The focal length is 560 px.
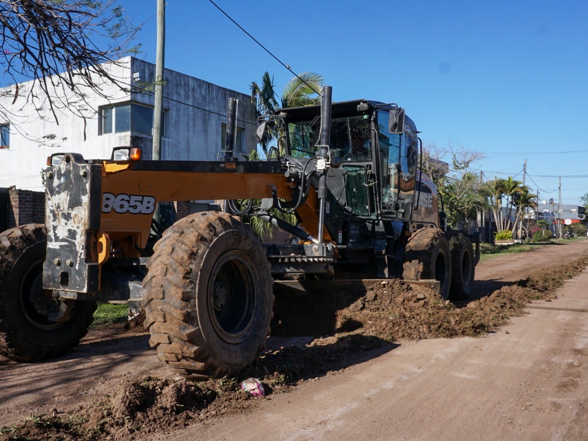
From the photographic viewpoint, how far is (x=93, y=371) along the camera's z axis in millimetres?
5592

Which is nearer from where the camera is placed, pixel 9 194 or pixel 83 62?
pixel 83 62

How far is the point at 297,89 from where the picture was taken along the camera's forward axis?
70.6 ft

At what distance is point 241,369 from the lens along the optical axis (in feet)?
16.7

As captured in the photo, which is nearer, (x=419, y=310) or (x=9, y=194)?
(x=419, y=310)

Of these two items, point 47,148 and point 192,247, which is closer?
point 192,247

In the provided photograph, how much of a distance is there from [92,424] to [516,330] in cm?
623

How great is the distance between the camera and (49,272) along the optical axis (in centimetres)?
506

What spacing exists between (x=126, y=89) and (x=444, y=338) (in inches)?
210

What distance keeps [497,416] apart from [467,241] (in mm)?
7852

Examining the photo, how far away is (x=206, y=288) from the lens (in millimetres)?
4825

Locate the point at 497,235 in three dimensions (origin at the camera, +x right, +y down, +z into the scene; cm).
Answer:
(1699, 125, 4735)

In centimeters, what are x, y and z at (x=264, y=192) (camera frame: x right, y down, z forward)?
(-38, -37, 728)

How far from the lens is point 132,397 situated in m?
4.24

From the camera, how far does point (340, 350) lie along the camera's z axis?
645 cm

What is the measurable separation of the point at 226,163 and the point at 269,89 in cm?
1578

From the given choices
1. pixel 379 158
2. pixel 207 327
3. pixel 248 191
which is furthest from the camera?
pixel 379 158

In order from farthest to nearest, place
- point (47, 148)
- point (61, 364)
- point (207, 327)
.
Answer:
1. point (47, 148)
2. point (61, 364)
3. point (207, 327)

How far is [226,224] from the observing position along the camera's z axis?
17.2ft

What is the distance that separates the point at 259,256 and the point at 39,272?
2.36 meters

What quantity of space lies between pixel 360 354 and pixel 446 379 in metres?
1.19

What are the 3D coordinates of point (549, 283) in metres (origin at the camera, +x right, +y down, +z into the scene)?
(6.39, 1.57, 14.17)

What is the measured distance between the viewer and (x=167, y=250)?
4.68 meters
